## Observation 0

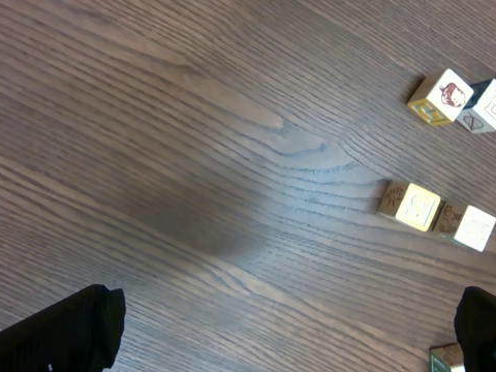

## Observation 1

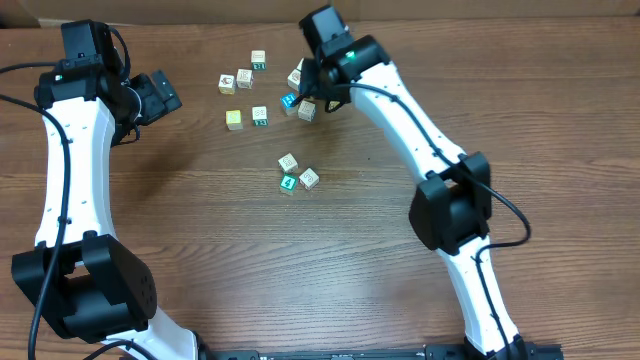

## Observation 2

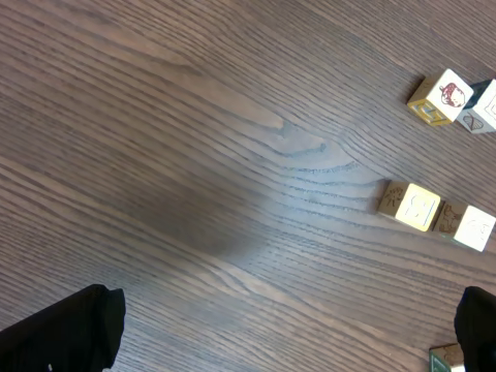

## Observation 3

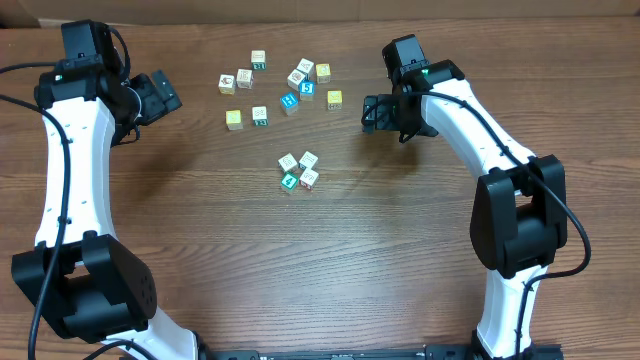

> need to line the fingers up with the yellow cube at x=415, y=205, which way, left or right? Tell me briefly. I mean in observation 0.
Right, as far as I can tell.
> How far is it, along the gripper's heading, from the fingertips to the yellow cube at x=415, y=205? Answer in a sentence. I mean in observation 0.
That'd be 0.158 metres.
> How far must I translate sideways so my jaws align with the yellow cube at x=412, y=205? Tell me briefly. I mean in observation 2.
Approximately 0.106 metres right.
